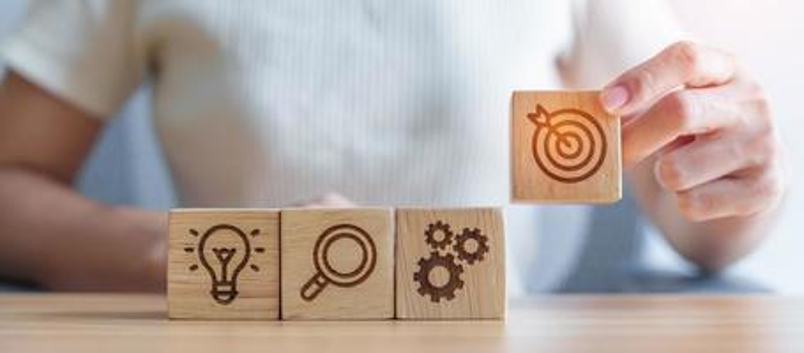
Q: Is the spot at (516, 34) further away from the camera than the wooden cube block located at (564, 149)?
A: yes
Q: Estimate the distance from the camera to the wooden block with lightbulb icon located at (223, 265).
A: 81 centimeters, roughly.
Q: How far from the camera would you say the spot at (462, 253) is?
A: Depth: 80 centimeters.
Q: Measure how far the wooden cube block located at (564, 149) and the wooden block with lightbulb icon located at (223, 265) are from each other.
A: approx 15 centimeters
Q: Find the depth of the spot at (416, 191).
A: Roughly 117 centimeters.
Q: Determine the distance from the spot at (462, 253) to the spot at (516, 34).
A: roughly 41 centimeters
